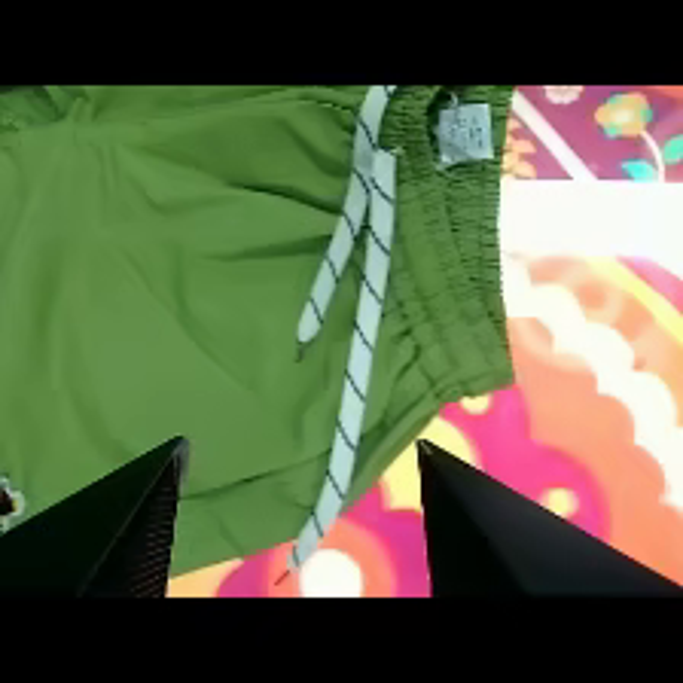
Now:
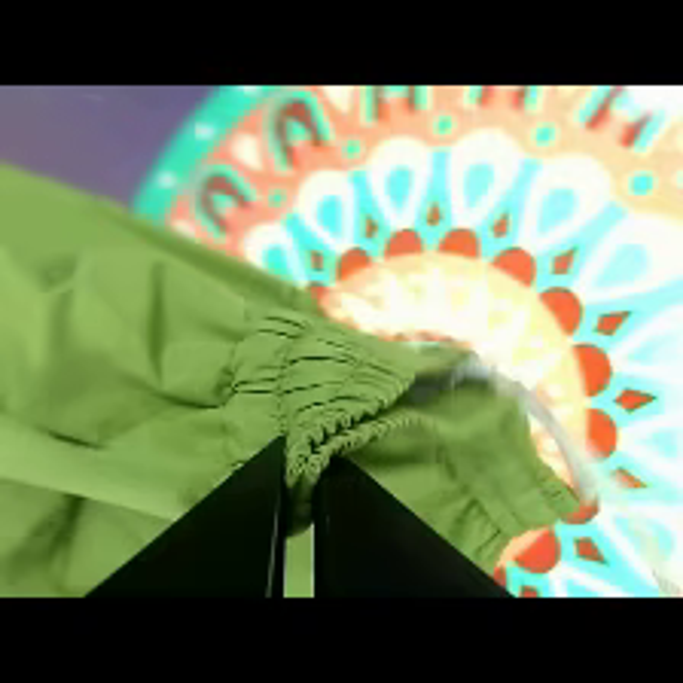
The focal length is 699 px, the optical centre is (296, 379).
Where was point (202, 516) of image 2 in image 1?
on the gripper
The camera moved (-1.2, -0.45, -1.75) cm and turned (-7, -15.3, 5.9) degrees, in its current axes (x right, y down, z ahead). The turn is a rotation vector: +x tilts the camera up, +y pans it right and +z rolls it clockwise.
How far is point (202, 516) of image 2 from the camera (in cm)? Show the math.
In image 1: it moves with the camera, so can't triangulate
Depth ≈ 12.5 cm
